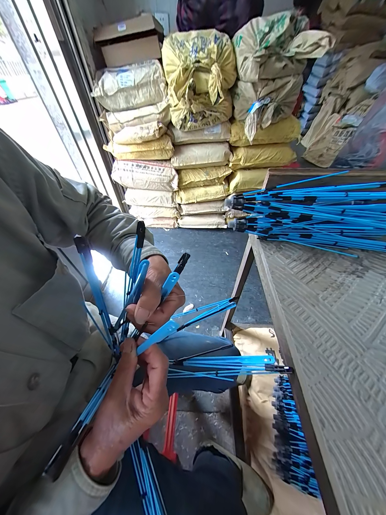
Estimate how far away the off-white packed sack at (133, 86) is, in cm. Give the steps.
Endpoints: (92, 94), (165, 79)
True size ≈ 42.5 cm
Apparent size = √((165 − 92)² + (94 − 79)²) = 75 px
Focal length ≈ 170 px
Distance from the camera = focal length × true size / apparent size = 170 × 42.5 / 75 = 96.3 cm
